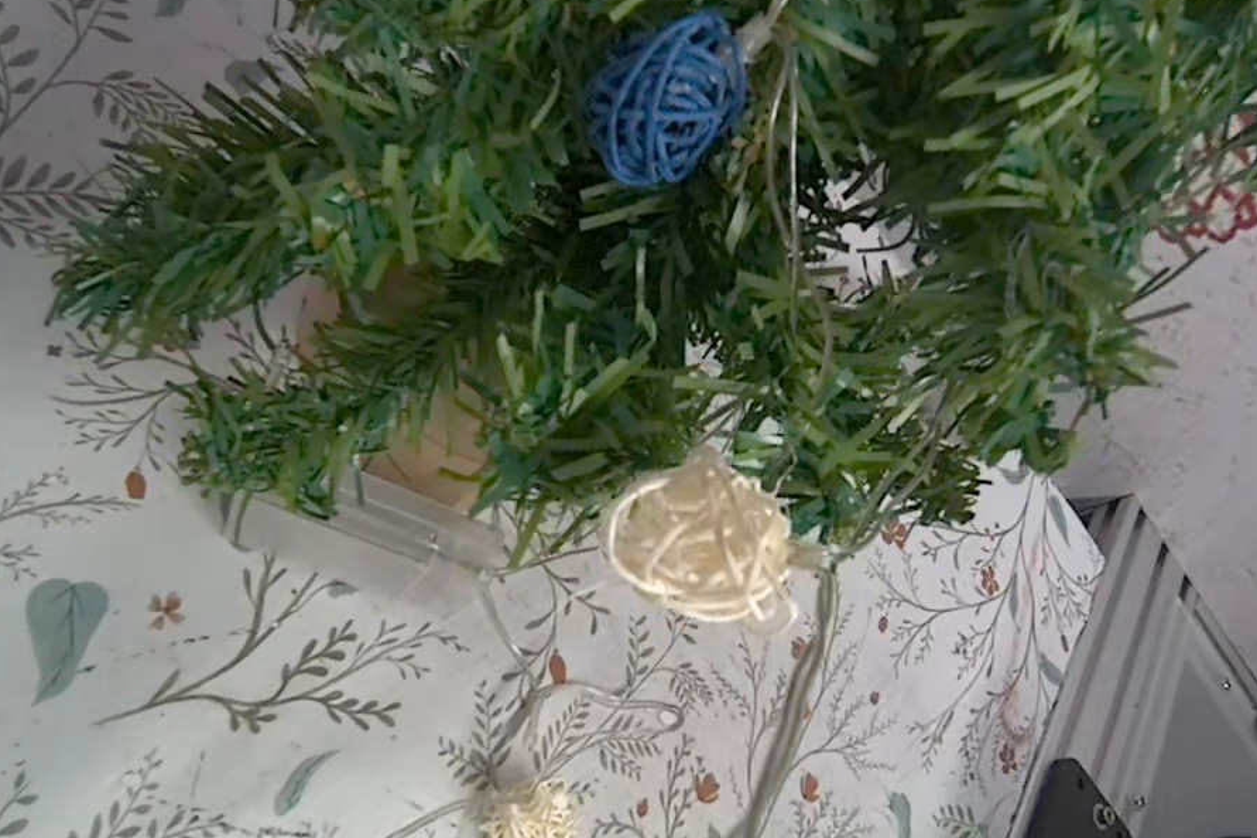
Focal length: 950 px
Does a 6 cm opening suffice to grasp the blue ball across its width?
yes
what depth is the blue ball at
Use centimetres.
16.4 cm
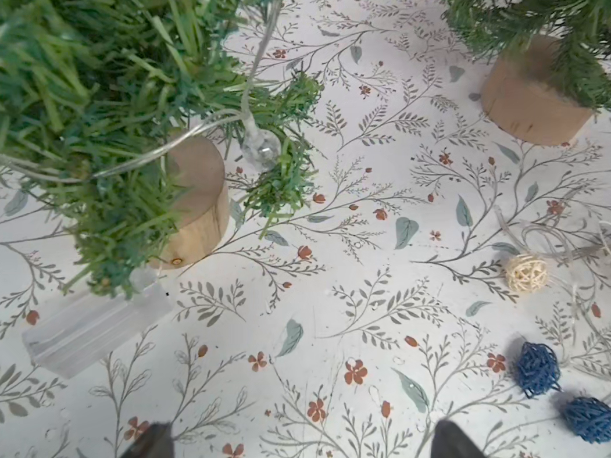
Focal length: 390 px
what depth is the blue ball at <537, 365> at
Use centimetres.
27.2 cm
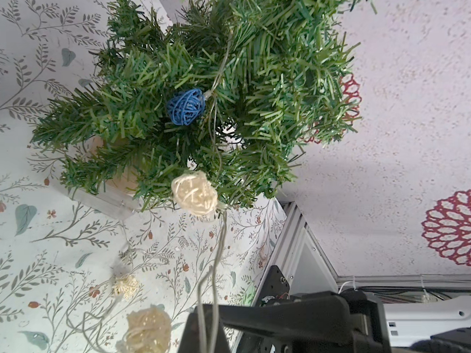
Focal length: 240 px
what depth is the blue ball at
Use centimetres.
18.1 cm
